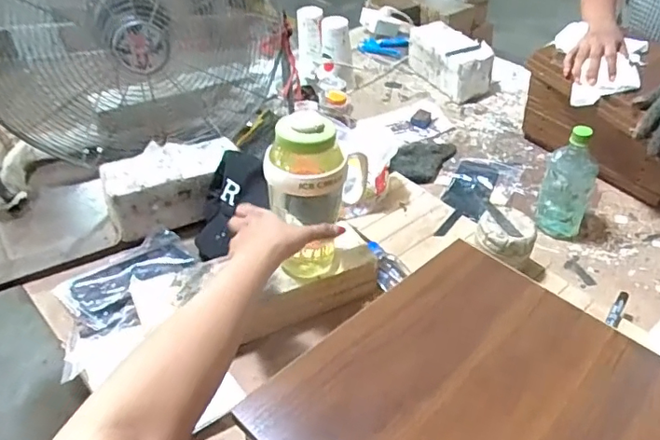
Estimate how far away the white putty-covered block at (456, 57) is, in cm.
133.6
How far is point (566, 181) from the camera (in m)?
0.879
